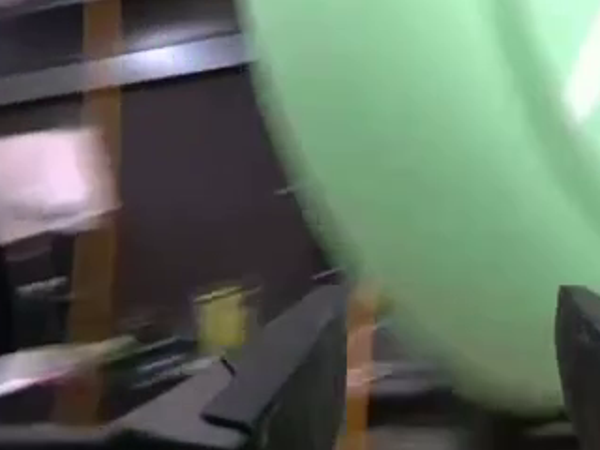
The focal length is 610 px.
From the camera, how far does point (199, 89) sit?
3.16 m

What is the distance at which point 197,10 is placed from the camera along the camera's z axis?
10.572 feet

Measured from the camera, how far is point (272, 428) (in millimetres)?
61

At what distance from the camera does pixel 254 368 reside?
0.248 feet

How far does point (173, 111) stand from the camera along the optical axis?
315.8 cm
